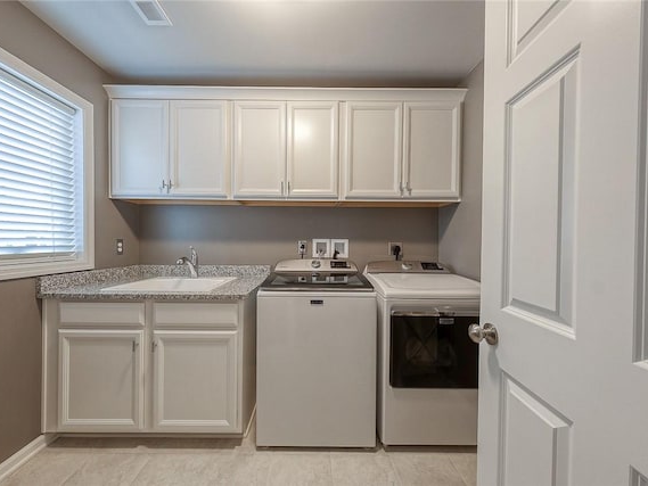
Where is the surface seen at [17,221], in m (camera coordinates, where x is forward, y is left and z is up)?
(1.58, 1.53, 0.11)

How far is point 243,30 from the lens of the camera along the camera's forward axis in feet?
5.72

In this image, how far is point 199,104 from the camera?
2176 mm

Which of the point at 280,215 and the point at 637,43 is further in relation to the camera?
the point at 280,215

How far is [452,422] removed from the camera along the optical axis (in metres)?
1.81

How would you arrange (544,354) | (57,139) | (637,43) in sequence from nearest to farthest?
(637,43) → (544,354) → (57,139)

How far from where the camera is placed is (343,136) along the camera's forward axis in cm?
223

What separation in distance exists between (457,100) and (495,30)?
150 cm

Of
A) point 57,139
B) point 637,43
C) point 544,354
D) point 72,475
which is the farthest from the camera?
point 57,139

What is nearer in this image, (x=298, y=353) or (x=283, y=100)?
(x=298, y=353)

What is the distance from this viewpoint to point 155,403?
1.75m

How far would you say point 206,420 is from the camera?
5.78 ft

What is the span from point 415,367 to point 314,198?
121 centimetres

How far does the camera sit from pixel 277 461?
170cm

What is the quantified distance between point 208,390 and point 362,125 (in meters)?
1.89

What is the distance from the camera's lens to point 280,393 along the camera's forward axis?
70.3 inches

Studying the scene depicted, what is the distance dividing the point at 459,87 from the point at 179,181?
81.7 inches

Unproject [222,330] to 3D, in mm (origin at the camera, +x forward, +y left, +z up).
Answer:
(1767, 554, -477)

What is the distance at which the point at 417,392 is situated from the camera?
5.88 feet

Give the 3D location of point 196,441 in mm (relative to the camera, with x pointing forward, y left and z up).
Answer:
(1839, 727, -1124)

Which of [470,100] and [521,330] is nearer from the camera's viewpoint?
[521,330]

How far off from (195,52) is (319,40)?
76cm

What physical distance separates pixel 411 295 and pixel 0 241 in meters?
2.03
